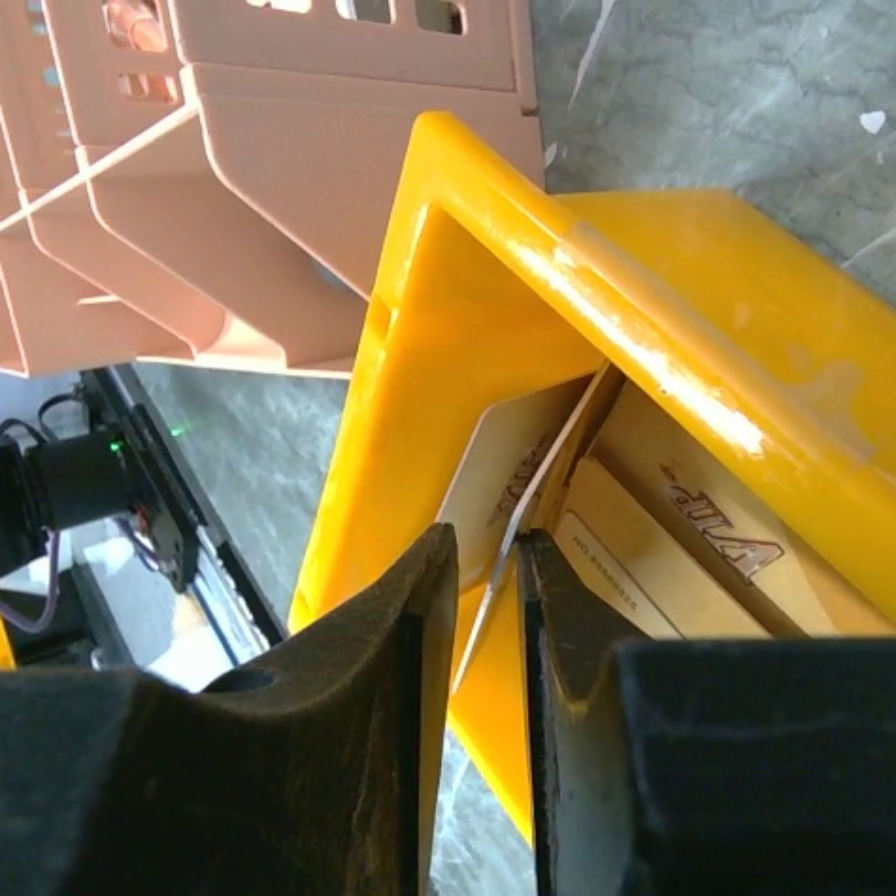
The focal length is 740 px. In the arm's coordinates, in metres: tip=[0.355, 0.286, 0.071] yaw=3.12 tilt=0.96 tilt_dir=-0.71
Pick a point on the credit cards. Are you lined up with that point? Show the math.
Credit cards: at (644, 519)
Where the gripper would land if lowered vertically: (641, 477)
Gap right in the image ≈ 0.002 m
Gap up in the image ≈ -0.010 m
Image right, in the arm's axes = (cos(yaw), sin(yaw)) = (cos(3.12), sin(3.12)) = (-1.000, 0.022)
Image up, in the arm's axes = (-sin(yaw), cos(yaw)) = (-0.022, -1.000)
Move = gap right × image right + gap up × image up = 0.002 × (-1.000, 0.022) + (-0.010) × (-0.022, -1.000) = (-0.002, 0.010) m
Target = tip + move = (0.355, 0.286) + (-0.002, 0.010) = (0.353, 0.296) m
Distance to move = √((-0.002)² + 0.010²) = 0.010 m
Lined up (within 0.02 m)? 0.010 < 0.02, so yes
